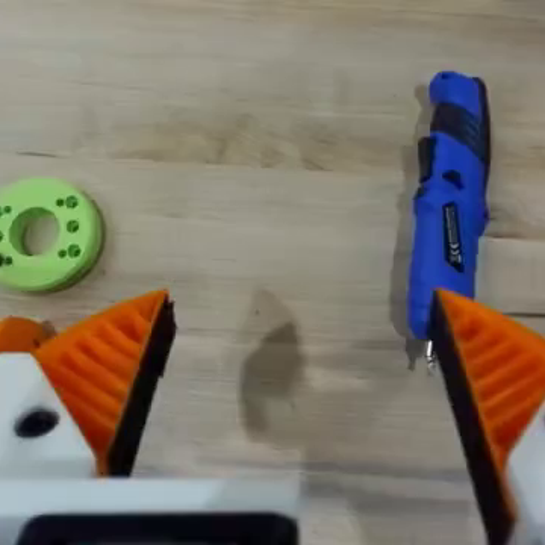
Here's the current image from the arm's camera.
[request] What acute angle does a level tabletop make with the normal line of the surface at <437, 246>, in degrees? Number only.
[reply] 69
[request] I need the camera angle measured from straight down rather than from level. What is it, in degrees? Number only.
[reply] 10
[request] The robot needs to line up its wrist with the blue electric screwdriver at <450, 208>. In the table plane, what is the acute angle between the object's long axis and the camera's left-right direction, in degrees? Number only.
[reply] 84
